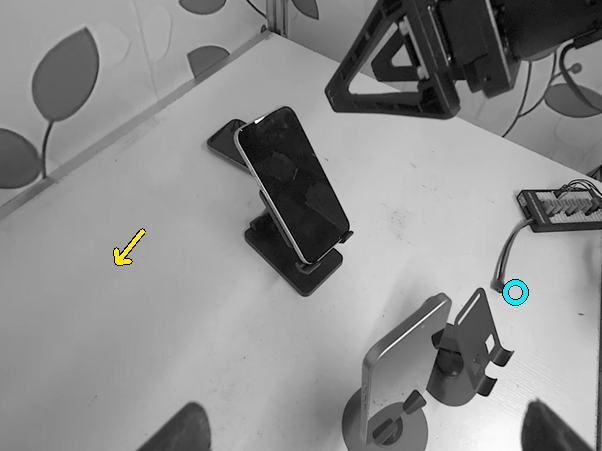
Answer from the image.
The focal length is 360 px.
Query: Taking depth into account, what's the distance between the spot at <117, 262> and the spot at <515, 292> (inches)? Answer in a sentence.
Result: The actual distance between the spot at <117, 262> and the spot at <515, 292> is close to 19.2 inches.
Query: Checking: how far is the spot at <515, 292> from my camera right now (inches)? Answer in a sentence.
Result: The estimated depth of the spot at <515, 292> from the camera is 17.0 inches.
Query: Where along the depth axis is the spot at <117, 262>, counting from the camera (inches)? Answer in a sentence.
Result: The distance between the lens and the spot at <117, 262> is 17.8 inches.
